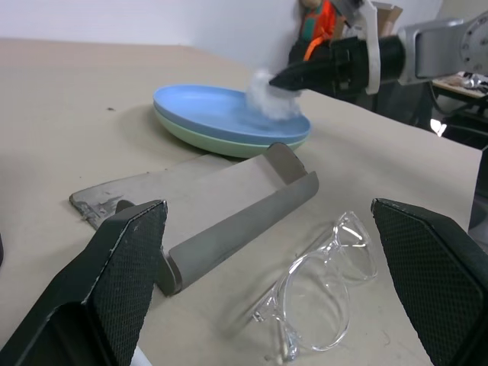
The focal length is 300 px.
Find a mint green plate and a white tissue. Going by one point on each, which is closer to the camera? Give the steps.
Mint green plate: pixel (210, 144), depth ≈ 26.9 cm
White tissue: pixel (277, 103), depth ≈ 32.4 cm
Depths: 26.9 < 32.4
Answer: mint green plate
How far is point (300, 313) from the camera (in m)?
0.153
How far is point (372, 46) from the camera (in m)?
0.271
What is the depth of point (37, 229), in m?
0.165
